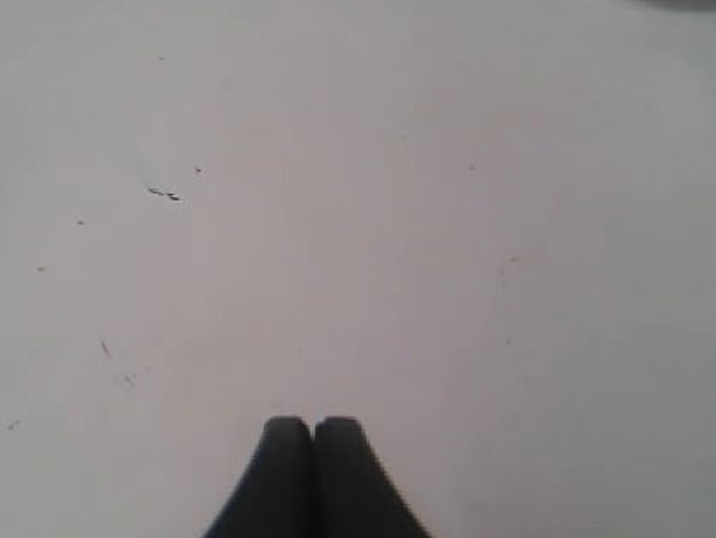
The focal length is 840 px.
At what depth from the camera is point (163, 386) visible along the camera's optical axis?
25.7 cm

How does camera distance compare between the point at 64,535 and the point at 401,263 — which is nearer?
the point at 64,535

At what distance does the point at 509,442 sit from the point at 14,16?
0.30 metres

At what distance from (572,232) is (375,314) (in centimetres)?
7.5

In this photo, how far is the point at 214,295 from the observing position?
0.28 meters

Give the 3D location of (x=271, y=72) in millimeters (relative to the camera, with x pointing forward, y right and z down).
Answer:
(353, -36, -83)

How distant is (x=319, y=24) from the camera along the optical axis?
14.67 inches

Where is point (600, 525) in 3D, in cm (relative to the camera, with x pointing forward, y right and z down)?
(22.4, 6.2, 6.6)

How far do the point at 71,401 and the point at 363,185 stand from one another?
0.417ft

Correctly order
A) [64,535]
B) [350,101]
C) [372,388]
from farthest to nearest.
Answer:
1. [350,101]
2. [372,388]
3. [64,535]

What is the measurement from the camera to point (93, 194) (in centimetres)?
31.2

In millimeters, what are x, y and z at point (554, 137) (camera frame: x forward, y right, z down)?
(323, 73, -49)

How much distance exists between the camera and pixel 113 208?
0.31m

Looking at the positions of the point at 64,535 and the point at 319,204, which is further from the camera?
the point at 319,204

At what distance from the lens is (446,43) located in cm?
36.1

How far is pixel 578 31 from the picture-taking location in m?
0.36

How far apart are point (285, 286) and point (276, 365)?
0.102ft

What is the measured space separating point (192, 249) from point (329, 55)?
0.12m

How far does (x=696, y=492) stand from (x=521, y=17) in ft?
0.72

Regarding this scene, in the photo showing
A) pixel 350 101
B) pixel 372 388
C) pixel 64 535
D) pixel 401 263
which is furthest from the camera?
pixel 350 101

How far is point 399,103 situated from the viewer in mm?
337

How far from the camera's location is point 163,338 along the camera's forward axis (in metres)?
0.27

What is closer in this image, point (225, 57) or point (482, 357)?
point (482, 357)
